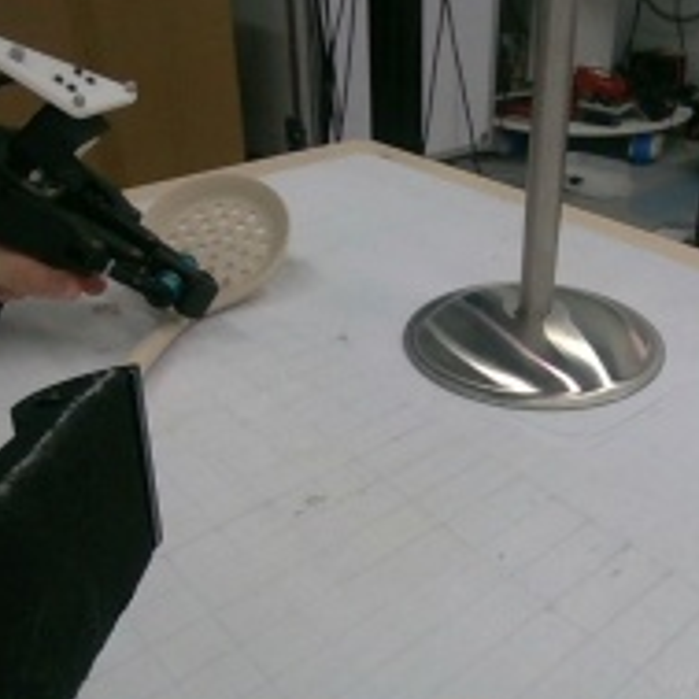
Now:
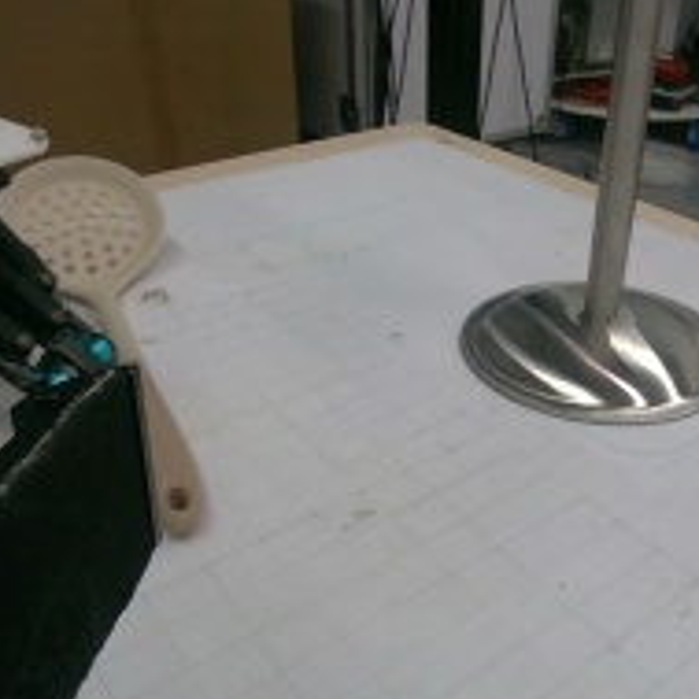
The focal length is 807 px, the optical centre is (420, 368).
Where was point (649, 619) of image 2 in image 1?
[582, 580]
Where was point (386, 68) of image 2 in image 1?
[330, 90]
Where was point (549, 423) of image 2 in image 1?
[488, 411]
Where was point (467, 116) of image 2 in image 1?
[411, 135]
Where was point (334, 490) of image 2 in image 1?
[286, 479]
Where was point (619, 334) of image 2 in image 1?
[553, 327]
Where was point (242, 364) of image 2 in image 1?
[194, 369]
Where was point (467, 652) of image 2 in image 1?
[414, 618]
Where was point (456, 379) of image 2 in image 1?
[400, 375]
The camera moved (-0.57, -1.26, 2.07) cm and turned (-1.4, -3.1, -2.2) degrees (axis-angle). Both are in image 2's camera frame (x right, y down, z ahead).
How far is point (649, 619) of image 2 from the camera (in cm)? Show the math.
Match in image 1: (582, 580)
Lens distortion: small
With the camera's turn undone = (582, 580) rotated by (1.4, 3.1, 2.2) degrees = (619, 568)
Disparity in y = 568 − 619 = -51 px
Pixels from centre = 568 − 368 = 200 px
Depth = (focal length × move down − pixels from centre × move ahead) ÷ disparity = (807 × (-1.26) − 200 × 2.07) ÷ (-51) = (-1016.82 − 414) ÷ (-51) = -1430.82 ÷ (-51) = 28.1 cm
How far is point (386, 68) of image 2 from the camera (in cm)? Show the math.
Match in image 1: (330, 90)
Lens distortion: small
With the camera's turn undone = (330, 90) rotated by (1.4, 3.1, 2.2) degrees = (385, 67)
Disparity in x = 385 − 386 = -1 px, too small to triangulate
Estimated depth ≈ 169.5 cm
